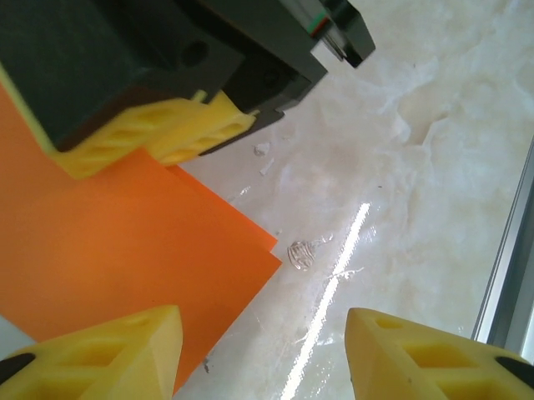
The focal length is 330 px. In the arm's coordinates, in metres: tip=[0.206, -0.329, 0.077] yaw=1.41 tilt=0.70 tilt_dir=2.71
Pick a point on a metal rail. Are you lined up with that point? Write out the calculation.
Metal rail: pixel (509, 250)
Where the gripper would land if it went straight down: (233, 303)
Error right in the picture: about 0.159 m
Error up in the picture: about 0.029 m
Picture right, in the arm's axes = (cos(yaw), sin(yaw)) = (cos(1.41), sin(1.41)) = (0.160, 0.987)
Picture up, in the arm's axes = (-sin(yaw), cos(yaw)) = (-0.987, 0.160)
Move = error right * picture right + error up * picture up = 0.159 * (0.160, 0.987) + 0.029 * (-0.987, 0.160) = (-0.003, 0.162) m
New position = tip + move = (0.206, -0.329) + (-0.003, 0.162) = (0.203, -0.167) m
Distance to move = sqrt((-0.003)^2 + 0.162^2) = 0.162 m
Lined up (within 0.02 m)? 0.162 >= 0.02, so no
